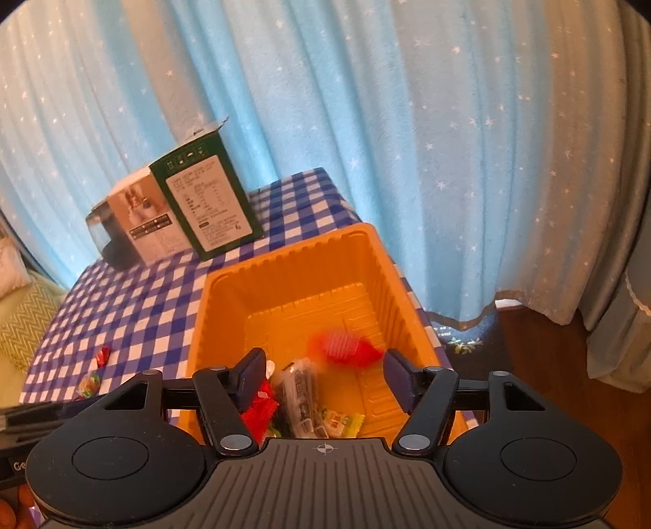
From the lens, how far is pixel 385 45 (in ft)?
1.67

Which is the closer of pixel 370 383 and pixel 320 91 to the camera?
pixel 370 383

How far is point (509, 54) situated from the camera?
1.539ft

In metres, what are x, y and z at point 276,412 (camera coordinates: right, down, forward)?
(-0.041, 0.111, 0.240)

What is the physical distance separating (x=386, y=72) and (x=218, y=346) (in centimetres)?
64.2

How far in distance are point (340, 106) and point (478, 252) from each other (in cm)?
57.0

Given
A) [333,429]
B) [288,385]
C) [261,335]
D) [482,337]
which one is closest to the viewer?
[333,429]

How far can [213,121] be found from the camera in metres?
0.62

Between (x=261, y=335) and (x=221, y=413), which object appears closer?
(x=221, y=413)

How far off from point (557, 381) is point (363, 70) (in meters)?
1.16

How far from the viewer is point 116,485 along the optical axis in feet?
0.12

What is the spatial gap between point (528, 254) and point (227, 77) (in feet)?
3.59

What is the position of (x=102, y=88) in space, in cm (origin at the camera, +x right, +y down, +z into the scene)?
(-62.4, -54.4, 54.9)

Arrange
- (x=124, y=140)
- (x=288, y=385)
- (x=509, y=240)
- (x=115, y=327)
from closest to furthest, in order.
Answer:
(x=288, y=385)
(x=115, y=327)
(x=124, y=140)
(x=509, y=240)

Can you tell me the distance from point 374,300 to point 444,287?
72.8 centimetres

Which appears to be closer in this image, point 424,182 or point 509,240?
point 424,182

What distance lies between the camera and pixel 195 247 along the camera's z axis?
49.6cm

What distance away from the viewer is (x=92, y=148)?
68.9cm

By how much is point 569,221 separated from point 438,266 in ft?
1.59

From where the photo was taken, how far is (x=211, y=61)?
57.2 centimetres

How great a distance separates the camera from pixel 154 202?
1.663 ft

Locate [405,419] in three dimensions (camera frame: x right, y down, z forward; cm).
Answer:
(6.8, 11.7, 23.4)

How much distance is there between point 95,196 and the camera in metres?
0.83
